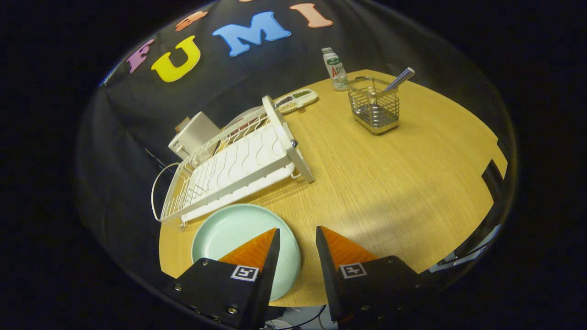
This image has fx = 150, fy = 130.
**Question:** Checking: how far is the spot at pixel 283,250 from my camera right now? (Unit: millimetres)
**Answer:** Roughly 187 mm

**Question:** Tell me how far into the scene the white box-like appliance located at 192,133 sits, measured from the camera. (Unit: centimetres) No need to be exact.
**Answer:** Roughly 41 cm

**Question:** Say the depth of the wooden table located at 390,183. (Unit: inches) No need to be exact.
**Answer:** Roughly 8 in

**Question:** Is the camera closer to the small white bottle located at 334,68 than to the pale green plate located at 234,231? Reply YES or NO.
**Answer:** NO

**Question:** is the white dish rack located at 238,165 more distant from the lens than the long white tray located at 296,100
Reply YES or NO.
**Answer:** NO

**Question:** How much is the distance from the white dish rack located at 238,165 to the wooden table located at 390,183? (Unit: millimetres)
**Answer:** Roughly 360 mm

